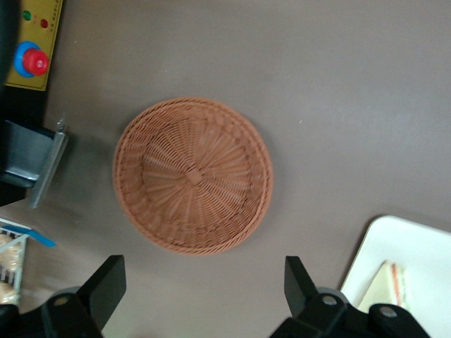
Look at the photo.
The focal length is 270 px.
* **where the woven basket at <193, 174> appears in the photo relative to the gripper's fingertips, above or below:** Above.
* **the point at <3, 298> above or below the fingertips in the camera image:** Below.
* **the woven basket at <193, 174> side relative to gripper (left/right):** Left.
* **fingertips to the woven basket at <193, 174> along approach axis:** 36 cm.
